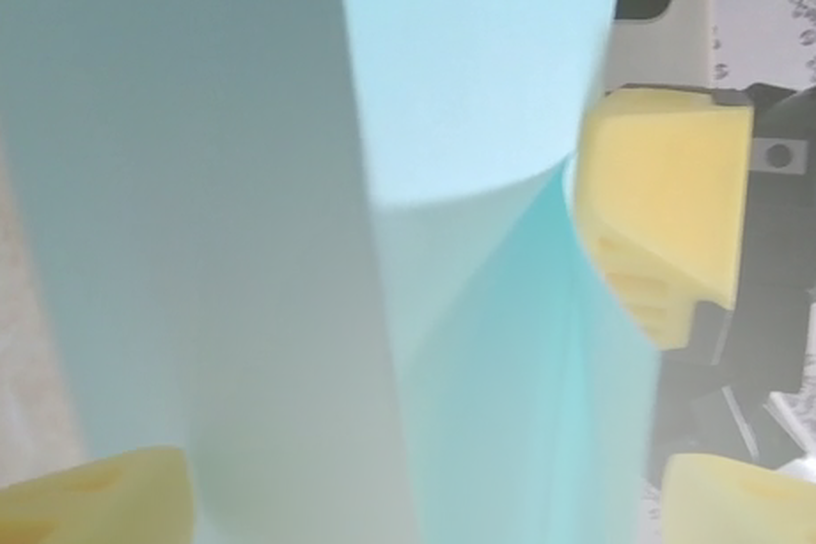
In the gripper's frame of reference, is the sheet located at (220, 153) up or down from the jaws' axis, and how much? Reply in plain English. Estimate: 0.046 m up.
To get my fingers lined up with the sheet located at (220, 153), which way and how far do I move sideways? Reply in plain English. 0.023 m to the left, more or less.
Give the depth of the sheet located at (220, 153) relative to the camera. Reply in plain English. Depth: 0.075 m.
